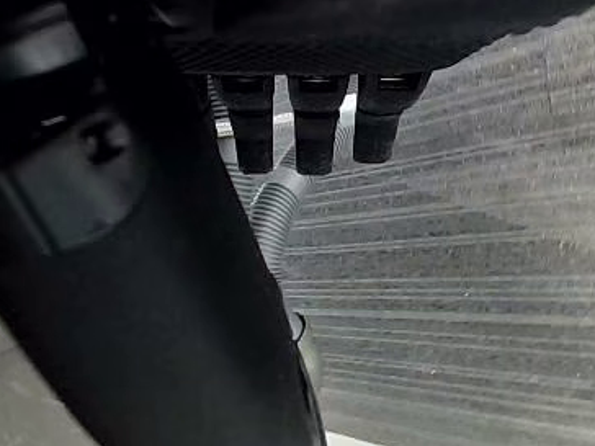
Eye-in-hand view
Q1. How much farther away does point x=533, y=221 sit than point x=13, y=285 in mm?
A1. Something like 563 mm.

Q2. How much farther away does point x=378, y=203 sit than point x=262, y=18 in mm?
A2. Something like 666 mm.

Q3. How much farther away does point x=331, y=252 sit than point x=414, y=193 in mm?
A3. Something like 104 mm.

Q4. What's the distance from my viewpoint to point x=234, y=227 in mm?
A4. Close to 66 mm.

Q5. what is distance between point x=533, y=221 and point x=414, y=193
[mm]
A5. Somewhere around 154 mm.

